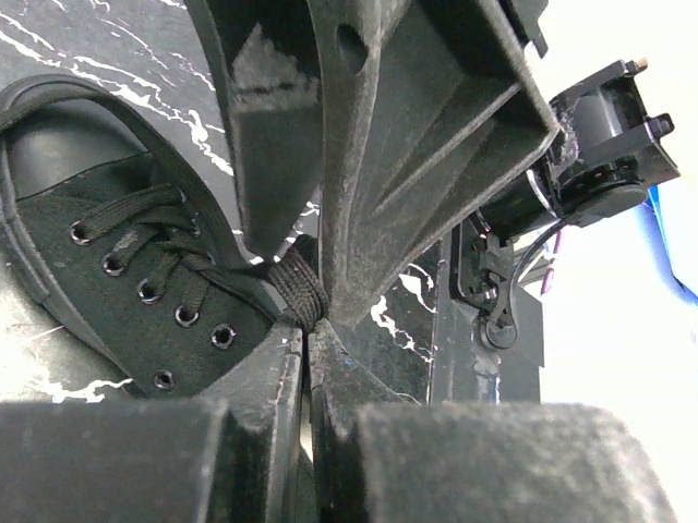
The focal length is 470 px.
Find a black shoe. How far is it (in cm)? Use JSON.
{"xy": [117, 234], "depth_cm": 17.7}
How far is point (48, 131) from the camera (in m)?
0.176
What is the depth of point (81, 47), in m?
0.249
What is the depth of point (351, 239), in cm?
12.3
